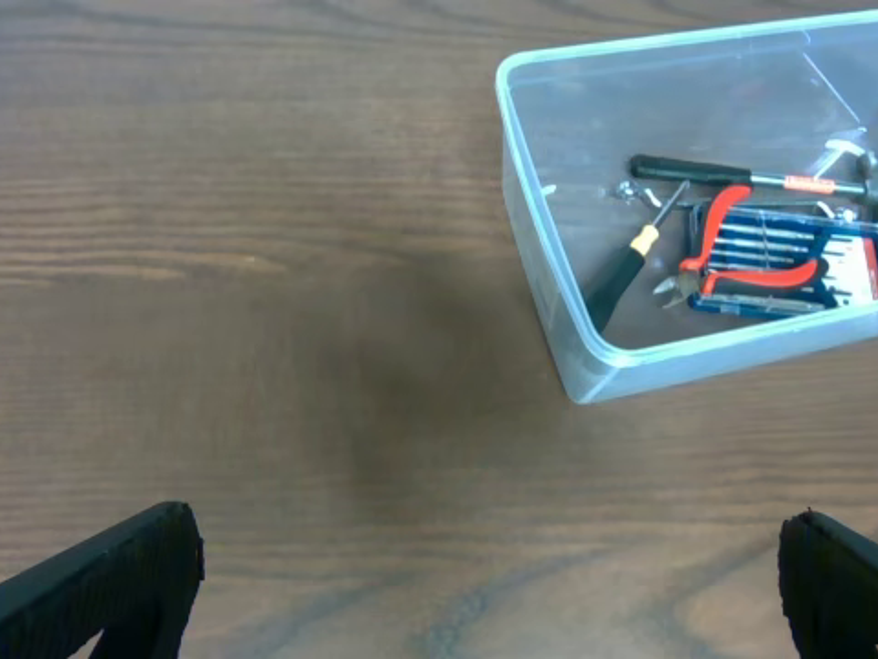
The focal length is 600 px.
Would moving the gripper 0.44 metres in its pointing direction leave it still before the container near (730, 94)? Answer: No.
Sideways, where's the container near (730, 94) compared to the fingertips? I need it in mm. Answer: Right 153 millimetres.
